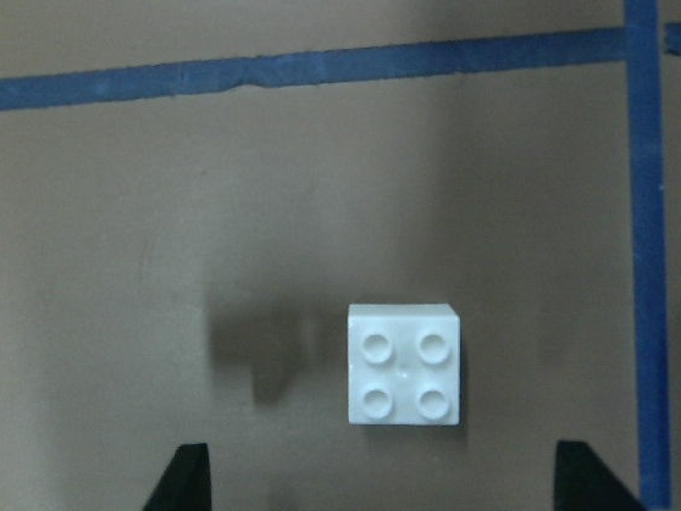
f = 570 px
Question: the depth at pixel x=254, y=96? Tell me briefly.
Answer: Along the camera's viewing axis, pixel x=254, y=96 is 179 mm out.

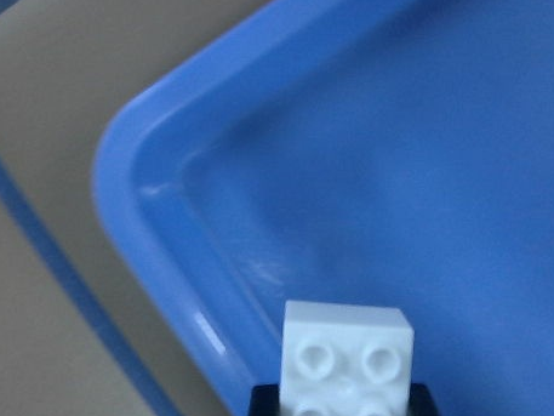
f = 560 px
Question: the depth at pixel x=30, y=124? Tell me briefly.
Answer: Along the camera's viewing axis, pixel x=30, y=124 is 247 mm out.

